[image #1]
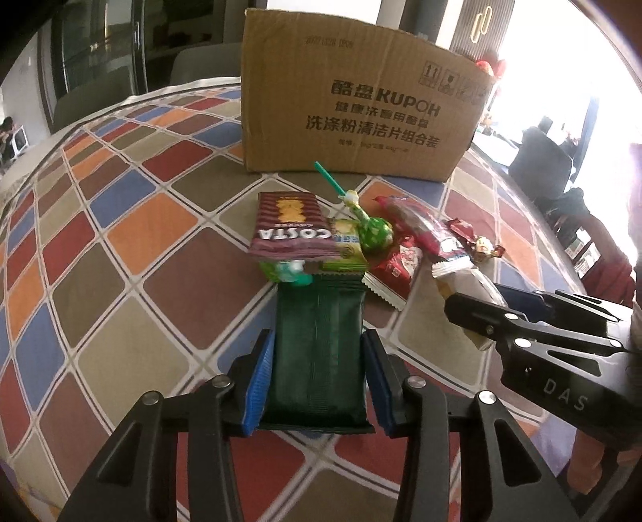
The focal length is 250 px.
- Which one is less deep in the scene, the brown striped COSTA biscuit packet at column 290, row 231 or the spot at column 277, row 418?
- The spot at column 277, row 418.
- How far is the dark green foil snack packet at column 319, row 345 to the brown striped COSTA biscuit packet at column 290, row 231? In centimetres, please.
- Around 6.0 centimeters.
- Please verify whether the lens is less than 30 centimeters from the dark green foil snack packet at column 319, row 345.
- Yes.
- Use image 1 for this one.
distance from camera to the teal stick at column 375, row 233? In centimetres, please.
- Around 15.8 centimeters.
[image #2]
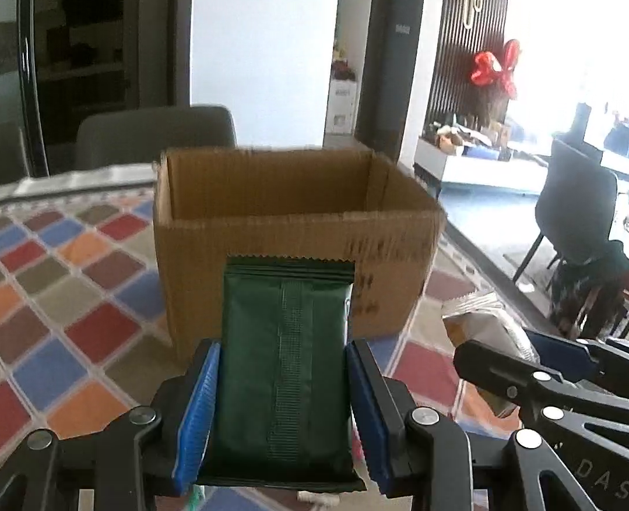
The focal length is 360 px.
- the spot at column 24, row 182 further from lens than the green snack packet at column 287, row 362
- Yes.
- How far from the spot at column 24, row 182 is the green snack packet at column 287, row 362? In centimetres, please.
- Around 80.1 centimeters.
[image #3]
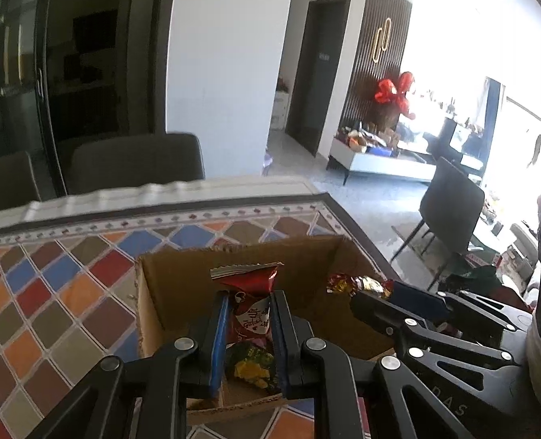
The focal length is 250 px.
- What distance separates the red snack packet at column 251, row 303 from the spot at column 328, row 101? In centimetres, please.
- Around 301.0 centimeters.
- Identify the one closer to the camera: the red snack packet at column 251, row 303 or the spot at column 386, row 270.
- The red snack packet at column 251, row 303.
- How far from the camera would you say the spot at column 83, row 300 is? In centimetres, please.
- Around 28.5 centimeters.
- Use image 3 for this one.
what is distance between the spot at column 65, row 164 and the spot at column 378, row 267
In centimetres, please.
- Around 283.9 centimeters.
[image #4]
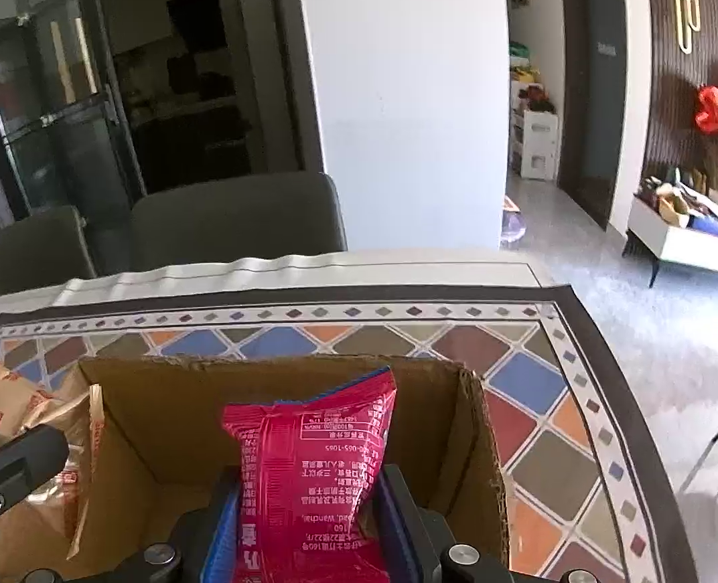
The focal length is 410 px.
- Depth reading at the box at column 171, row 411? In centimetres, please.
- Around 22.3 centimeters.
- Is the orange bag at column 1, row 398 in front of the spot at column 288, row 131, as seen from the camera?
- Yes.
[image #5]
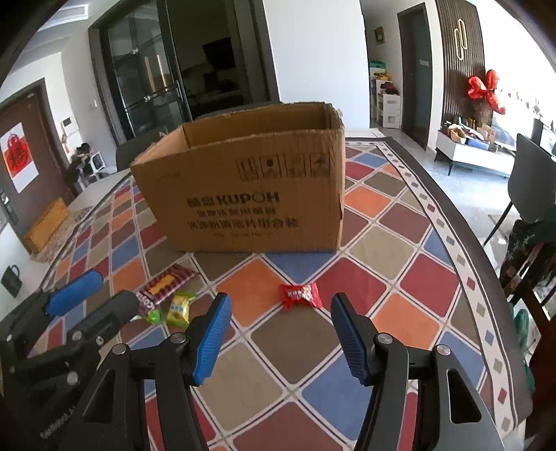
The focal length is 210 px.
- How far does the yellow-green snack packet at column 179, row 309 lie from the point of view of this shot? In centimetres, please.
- Around 20.5 centimeters.
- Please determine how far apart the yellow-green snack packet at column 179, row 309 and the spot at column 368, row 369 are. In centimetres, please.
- Around 20.4 centimeters.
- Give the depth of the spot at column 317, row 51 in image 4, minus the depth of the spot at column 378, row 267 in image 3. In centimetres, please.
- 60.9 centimeters.
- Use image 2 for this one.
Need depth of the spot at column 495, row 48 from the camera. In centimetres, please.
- Around 222.5 centimeters.
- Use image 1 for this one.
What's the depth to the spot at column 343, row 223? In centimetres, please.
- Around 16.1 centimeters.
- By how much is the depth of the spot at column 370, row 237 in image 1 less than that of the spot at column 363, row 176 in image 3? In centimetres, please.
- 252.5 centimeters.
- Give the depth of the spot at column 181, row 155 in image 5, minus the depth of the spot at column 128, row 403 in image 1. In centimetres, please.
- 8.2 centimeters.
